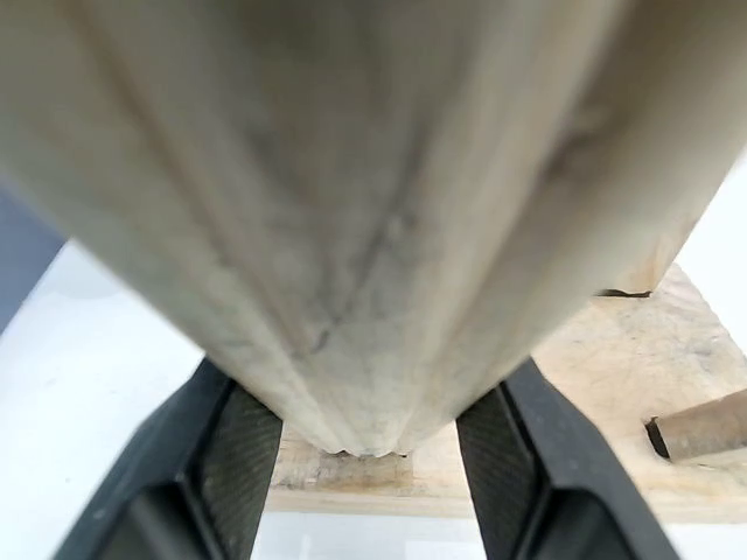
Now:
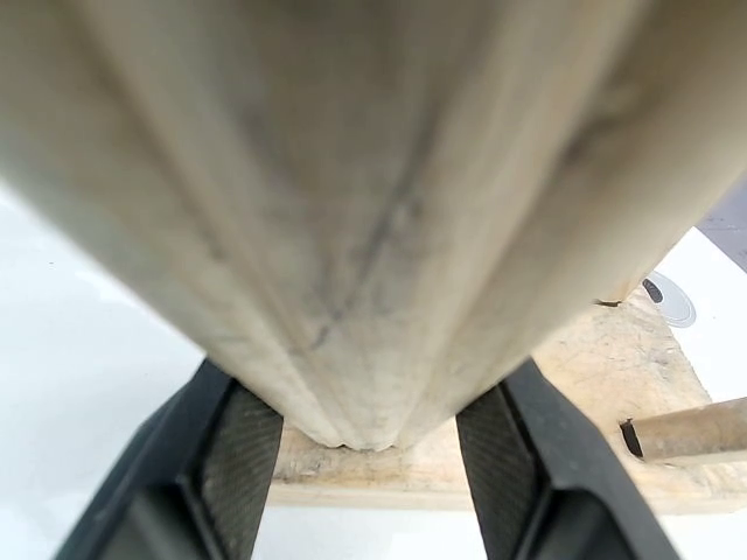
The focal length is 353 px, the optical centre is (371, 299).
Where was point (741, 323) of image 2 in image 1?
out of view
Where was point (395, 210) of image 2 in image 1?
moved
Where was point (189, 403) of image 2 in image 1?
on the gripper
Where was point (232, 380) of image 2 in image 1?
on the gripper
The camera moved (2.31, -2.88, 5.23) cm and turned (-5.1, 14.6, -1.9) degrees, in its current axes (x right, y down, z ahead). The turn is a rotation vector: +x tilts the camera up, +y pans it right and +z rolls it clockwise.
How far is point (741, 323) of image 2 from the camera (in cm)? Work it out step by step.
Same point in image 1: out of view, so can't triangulate
Estimated depth ~ 24.3 cm
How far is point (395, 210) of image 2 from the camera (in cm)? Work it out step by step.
Same point in image 1: it moved, so can't triangulate
Estimated depth ~ 4.1 cm
